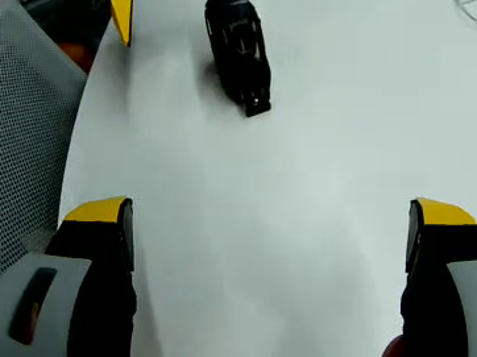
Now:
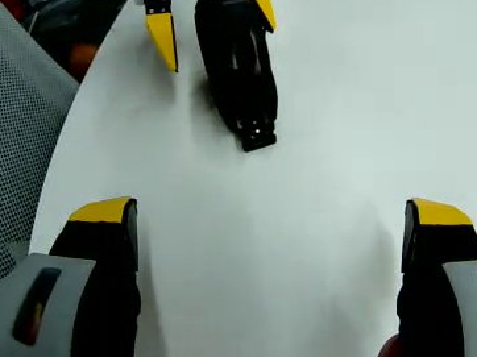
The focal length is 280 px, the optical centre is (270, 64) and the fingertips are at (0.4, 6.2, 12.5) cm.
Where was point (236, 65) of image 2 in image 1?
[244, 50]
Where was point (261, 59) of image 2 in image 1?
[259, 48]
